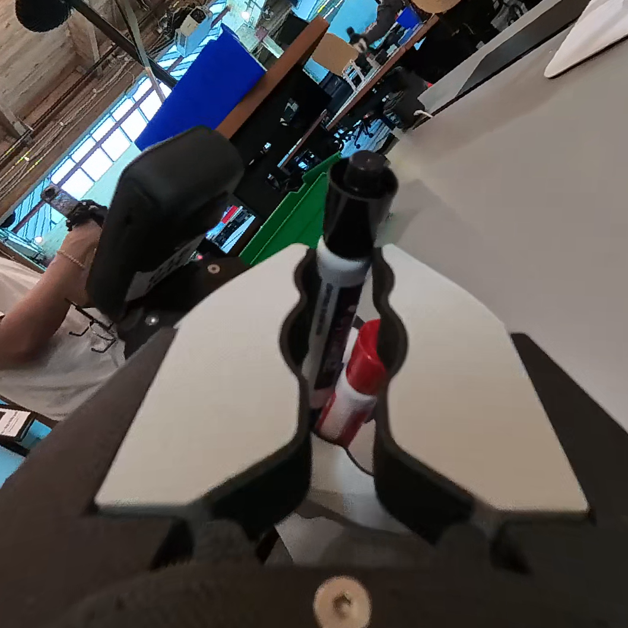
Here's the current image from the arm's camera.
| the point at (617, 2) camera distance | 0.407 m. |
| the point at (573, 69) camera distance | 0.409 m. |
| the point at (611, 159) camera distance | 0.278 m. |
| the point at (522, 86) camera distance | 0.495 m. |
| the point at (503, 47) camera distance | 0.660 m. |
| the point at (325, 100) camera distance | 1.136 m. |
